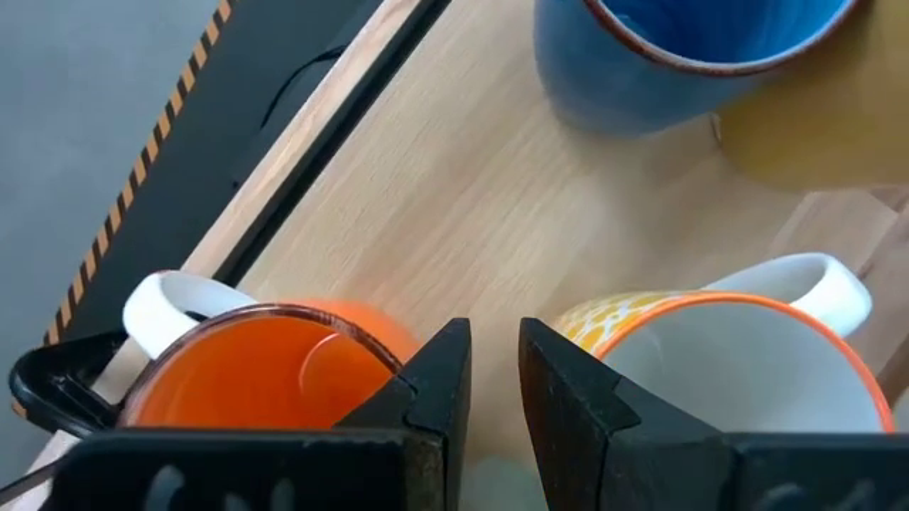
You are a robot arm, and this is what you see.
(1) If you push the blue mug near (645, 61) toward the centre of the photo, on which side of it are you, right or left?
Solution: Right
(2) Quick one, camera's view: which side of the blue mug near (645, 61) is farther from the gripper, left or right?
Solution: Right
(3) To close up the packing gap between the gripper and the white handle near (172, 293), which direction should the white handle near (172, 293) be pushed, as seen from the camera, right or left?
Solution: Right
